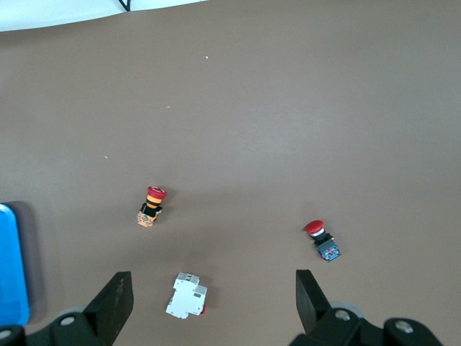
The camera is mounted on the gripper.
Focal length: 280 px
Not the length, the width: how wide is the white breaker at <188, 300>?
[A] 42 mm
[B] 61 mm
B
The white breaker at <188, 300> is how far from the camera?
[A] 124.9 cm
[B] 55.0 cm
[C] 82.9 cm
B
